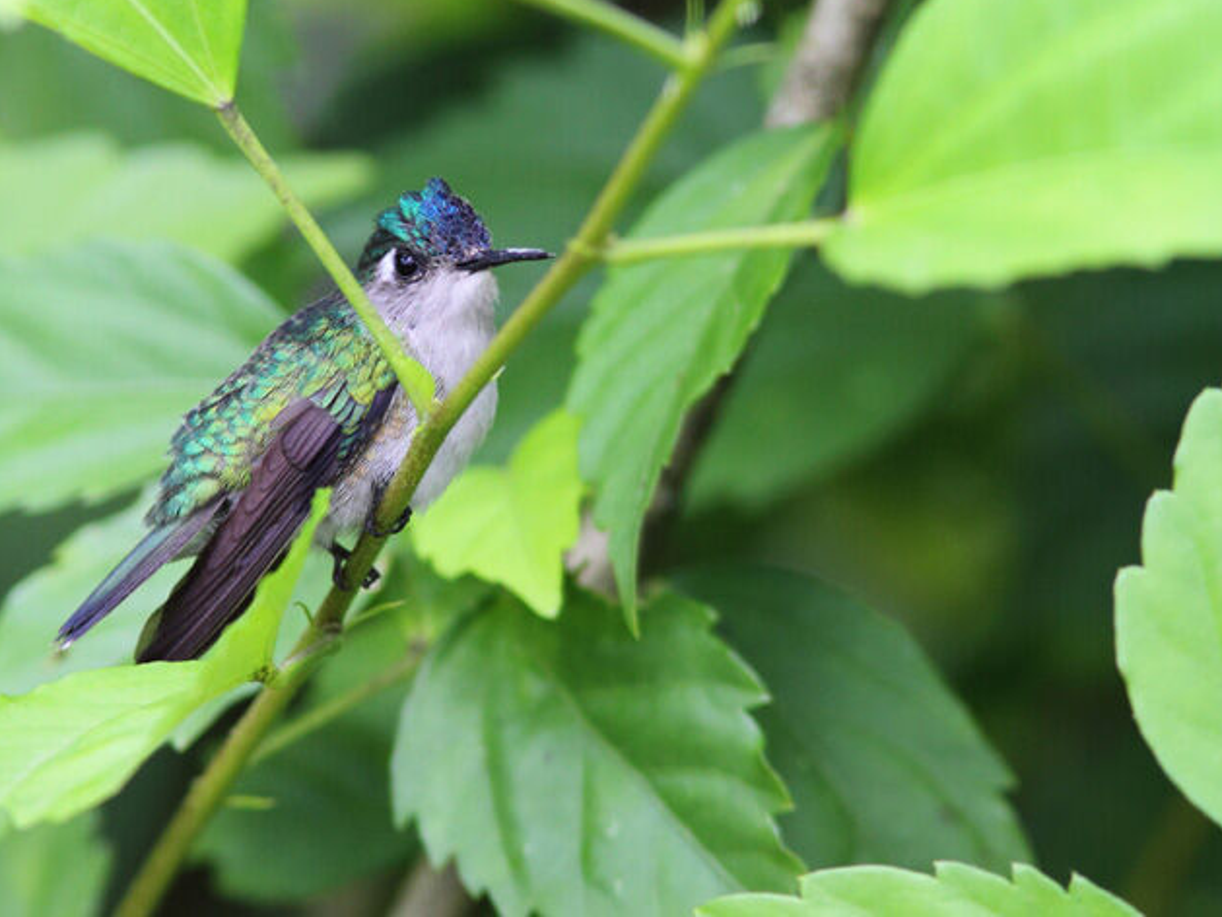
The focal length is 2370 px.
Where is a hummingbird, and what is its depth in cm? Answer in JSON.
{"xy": [313, 424], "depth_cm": 29.3}
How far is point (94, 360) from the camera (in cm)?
40.1
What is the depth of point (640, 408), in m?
0.316
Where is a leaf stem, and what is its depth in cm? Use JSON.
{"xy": [331, 259], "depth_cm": 25.7}
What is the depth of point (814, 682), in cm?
37.6
